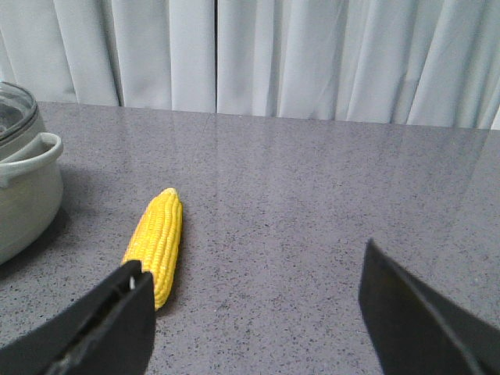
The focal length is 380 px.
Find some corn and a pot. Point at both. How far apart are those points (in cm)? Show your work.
Corn: at (153, 245), depth ~ 37.2 cm
Pot: at (30, 150), depth ~ 37.6 cm
Gap in the image plane ~ 15.1 cm
Depth gap = 37.6 - 37.2 = 0.4 cm
Straight-line distance = sqrt(gap in the image plane**2 + depth gap**2) = sqrt(15.1**2 + 0.4**2) = 15.1 cm
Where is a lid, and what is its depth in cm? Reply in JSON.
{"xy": [18, 105], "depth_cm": 44.3}
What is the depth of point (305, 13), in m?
0.67
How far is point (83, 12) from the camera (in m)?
0.69
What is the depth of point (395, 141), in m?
0.72
